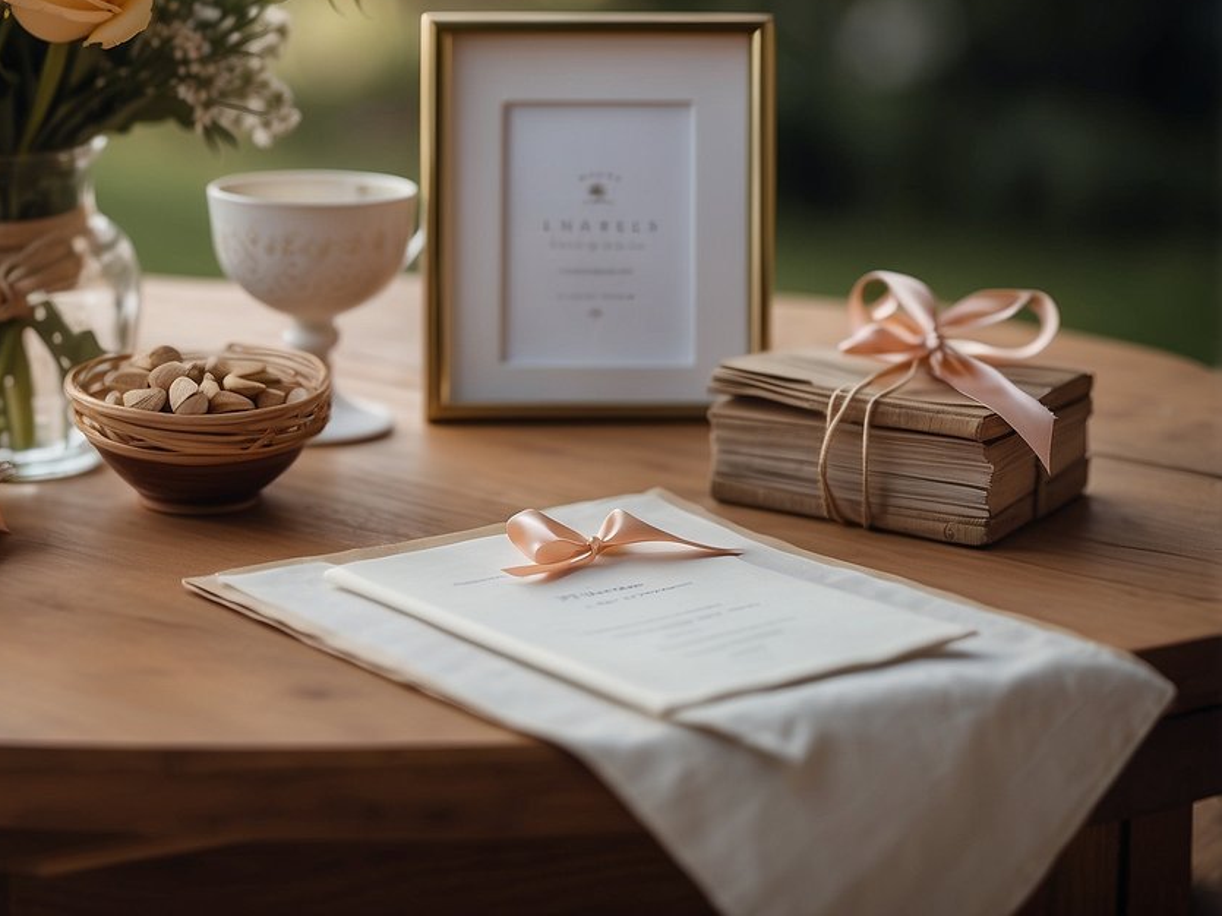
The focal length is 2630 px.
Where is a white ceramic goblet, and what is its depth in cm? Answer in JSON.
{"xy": [315, 258], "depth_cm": 112.5}
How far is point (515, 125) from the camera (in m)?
1.177
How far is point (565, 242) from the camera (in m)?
1.176
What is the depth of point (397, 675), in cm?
87.6
